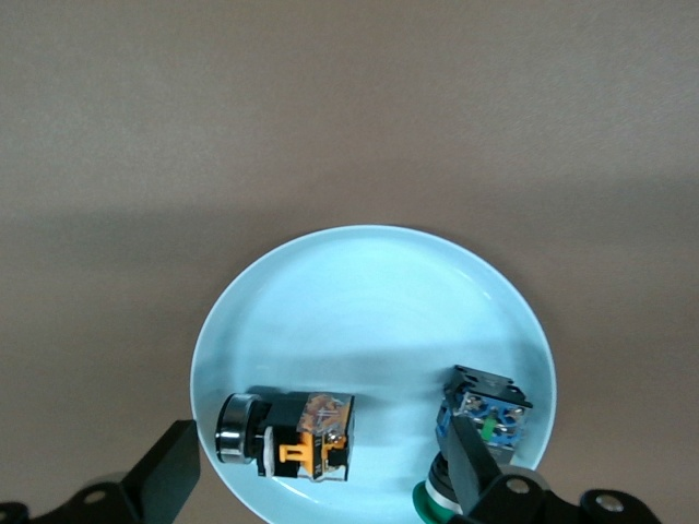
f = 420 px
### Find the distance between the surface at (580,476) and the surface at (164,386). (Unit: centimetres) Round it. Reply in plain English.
Measured in 3D, the distance from the surface at (580,476) to the surface at (164,386) is 24 centimeters.

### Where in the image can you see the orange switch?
(287,436)

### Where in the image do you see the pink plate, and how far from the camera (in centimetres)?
I can't answer that: there isn't a pink plate in the photo.

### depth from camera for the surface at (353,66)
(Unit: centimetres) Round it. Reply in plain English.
The surface at (353,66) appears at a camera distance of 20 centimeters.

